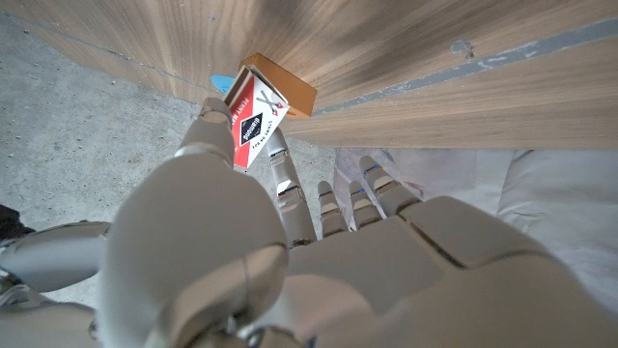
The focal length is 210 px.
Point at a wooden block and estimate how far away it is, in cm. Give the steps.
Location: (294, 88)
Edge pixels: (257, 53), (310, 113)
Span in pixels = √((310 − 257)² + (113 − 53)²) = 80 px
True span ≈ 9.9 cm
Depth = focal length × true span ÷ span in pixels = 210 × 9.9 ÷ 80 = 26.0 cm
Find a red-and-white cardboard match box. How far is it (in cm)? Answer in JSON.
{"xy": [258, 105], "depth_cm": 12.6}
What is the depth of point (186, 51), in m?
0.296
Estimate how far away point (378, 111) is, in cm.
33.5
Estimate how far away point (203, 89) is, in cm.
46.0
